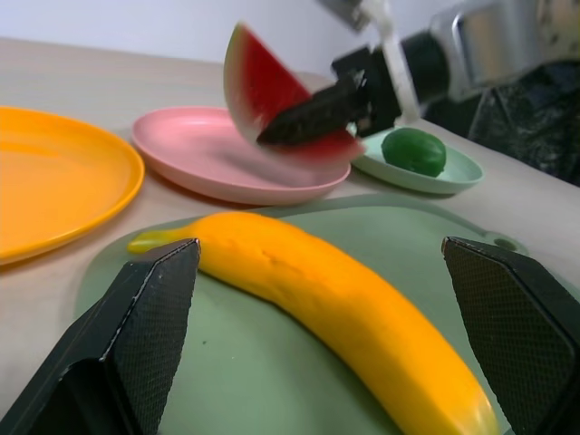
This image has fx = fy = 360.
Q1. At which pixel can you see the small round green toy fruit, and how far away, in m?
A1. (412, 149), 0.38 m

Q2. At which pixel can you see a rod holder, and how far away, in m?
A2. No rod holder in view, so I can't say.

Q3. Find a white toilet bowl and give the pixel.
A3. I can't find the white toilet bowl in this picture.

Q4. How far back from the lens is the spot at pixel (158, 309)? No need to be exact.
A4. Around 0.07 m.

